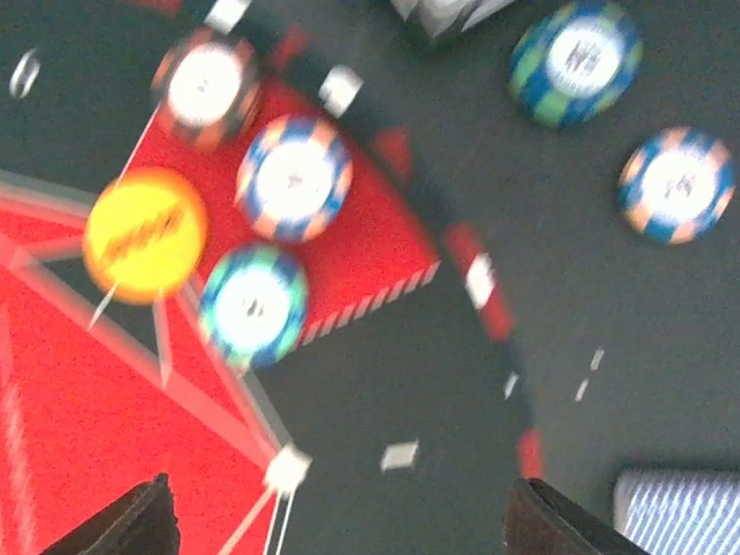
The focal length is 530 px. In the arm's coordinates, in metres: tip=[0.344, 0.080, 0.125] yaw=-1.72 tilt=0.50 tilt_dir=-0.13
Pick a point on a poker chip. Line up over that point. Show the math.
Poker chip: pixel (677, 185)
Going straight down, the gripper lands at: (340, 423)
Offset right in the image: about 0.132 m
Offset up in the image: about 0.092 m
Image right, in the arm's axes = (cos(yaw), sin(yaw)) = (cos(-1.72), sin(-1.72)) = (-0.149, -0.989)
Image up, in the arm's axes = (-sin(yaw), cos(yaw)) = (0.989, -0.149)
Move = offset right * image right + offset up * image up = 0.132 * (-0.149, -0.989) + 0.092 * (0.989, -0.149) = (0.071, -0.144) m
Goal = tip + move = (0.344, 0.080) + (0.071, -0.144) = (0.415, -0.064) m
Length of the move = sqrt(0.071^2 + (-0.144)^2) = 0.161 m
Lined up before moving (within 0.02 m)? 0.161 >= 0.02, so no
